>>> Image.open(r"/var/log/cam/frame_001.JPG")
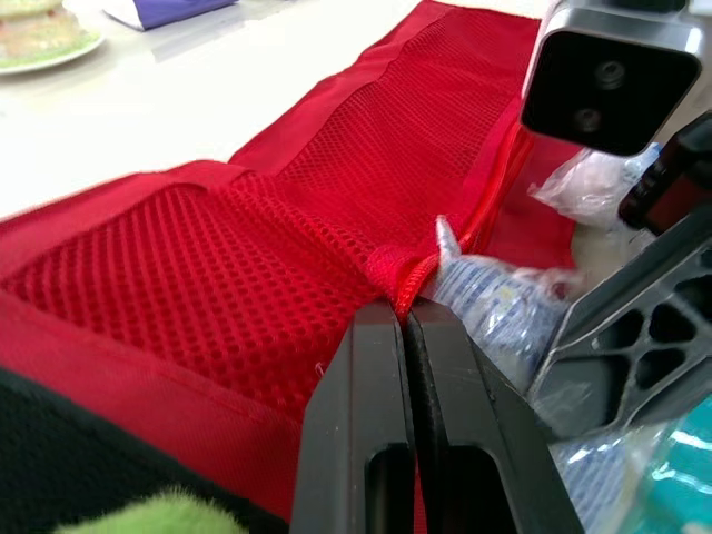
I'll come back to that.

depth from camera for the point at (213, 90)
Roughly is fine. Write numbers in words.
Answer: three hundred ten millimetres
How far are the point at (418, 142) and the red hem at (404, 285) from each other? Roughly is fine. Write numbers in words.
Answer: one hundred thirty-one millimetres
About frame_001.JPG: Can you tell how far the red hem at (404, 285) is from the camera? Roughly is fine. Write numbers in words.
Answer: ninety millimetres
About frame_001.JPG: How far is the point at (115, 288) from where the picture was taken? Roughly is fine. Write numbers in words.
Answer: one hundred eleven millimetres
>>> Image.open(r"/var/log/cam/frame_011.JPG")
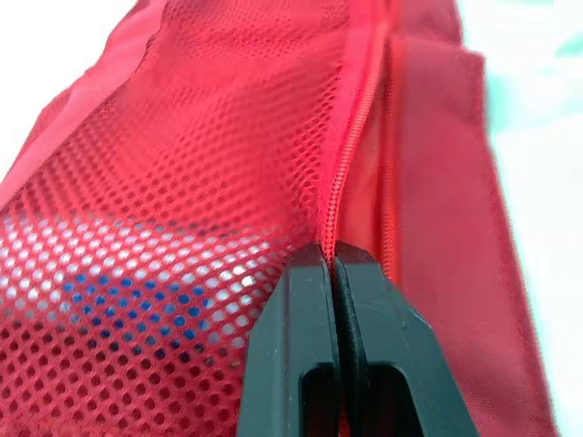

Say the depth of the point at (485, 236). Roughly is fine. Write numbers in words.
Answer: one hundred seven millimetres
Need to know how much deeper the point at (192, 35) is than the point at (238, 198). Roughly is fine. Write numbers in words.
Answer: fifty-six millimetres
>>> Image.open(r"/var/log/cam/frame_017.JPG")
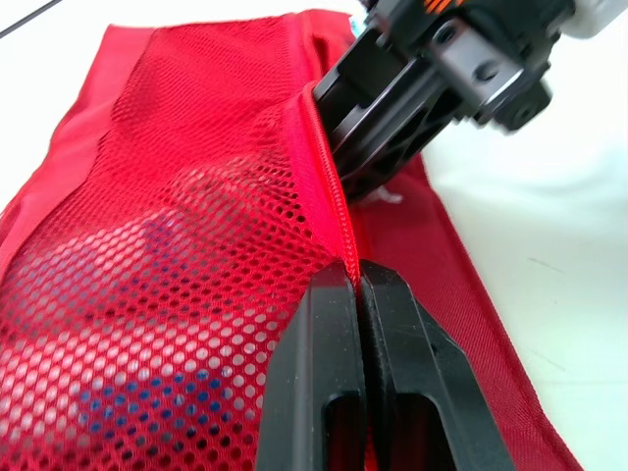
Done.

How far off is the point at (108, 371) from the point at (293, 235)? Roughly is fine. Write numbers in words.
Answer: sixty-three millimetres
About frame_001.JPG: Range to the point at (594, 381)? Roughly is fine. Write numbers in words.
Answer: ninety-one millimetres
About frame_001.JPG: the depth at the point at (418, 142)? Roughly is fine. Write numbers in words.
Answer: two hundred four millimetres
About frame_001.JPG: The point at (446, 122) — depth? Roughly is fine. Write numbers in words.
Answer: two hundred twenty millimetres
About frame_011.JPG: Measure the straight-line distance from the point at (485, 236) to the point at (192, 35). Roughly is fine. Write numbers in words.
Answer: one hundred forty-nine millimetres
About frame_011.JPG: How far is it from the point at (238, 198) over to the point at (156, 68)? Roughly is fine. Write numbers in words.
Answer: eighty-five millimetres
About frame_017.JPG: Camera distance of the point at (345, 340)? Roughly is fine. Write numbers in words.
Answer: sixty-three millimetres
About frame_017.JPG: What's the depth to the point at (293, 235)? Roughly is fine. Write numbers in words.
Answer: one hundred seventeen millimetres
